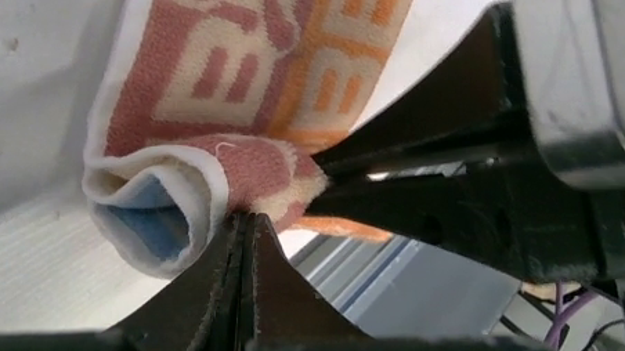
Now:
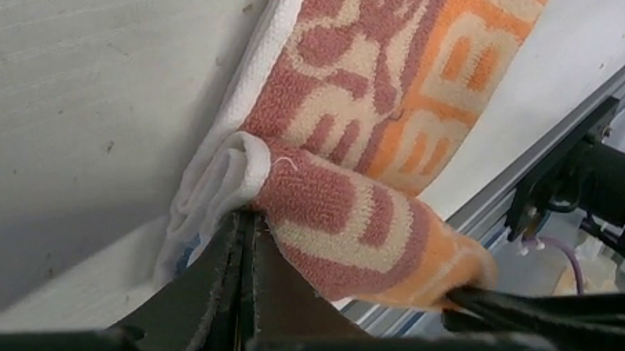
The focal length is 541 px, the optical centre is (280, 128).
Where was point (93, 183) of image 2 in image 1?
[2, 83]
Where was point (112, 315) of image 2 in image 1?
[45, 232]
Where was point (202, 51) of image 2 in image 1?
out of view
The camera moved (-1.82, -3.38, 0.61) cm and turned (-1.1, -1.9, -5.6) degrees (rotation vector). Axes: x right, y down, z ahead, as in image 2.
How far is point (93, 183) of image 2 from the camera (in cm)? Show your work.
Same point in image 1: (2, 83)
Lens distortion: small
With the camera's turn undone = (2, 83) rotated by (1.1, 1.9, 5.6) degrees = (30, 48)
Shift in y = 48 - 183 = -135 px
Pixels from centre = 48 - 128 = -80 px
Depth = (focal length · move down - pixels from centre · move ahead) / shift = (541 · (-3.38) - (-80) · 0.61) / (-135) = (-1828.58 - (-48.8)) / (-135) = -1779.78 / (-135) = 13.2 cm
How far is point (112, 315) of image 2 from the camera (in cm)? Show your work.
Same point in image 1: (45, 232)
Lens distortion: small
With the camera's turn undone = (45, 232) rotated by (1.1, 1.9, 5.6) degrees = (58, 198)
Shift in y = 198 - 315 = -117 px
Pixels from centre = 198 - 128 = 70 px
Depth = (focal length · move down - pixels from centre · move ahead) / shift = (541 · (-3.38) - 70 · 0.61) / (-117) = (-1828.58 - 42.7) / (-117) = -1871.28 / (-117) = 16.0 cm
